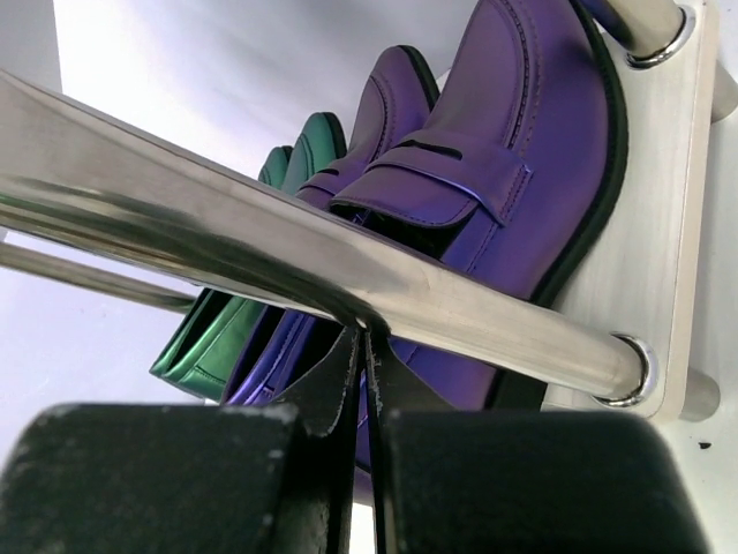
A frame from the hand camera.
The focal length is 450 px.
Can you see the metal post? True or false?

true

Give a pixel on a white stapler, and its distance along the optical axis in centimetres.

not in this picture

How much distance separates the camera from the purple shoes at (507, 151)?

around 19.8 cm

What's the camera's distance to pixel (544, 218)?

around 19.3 cm

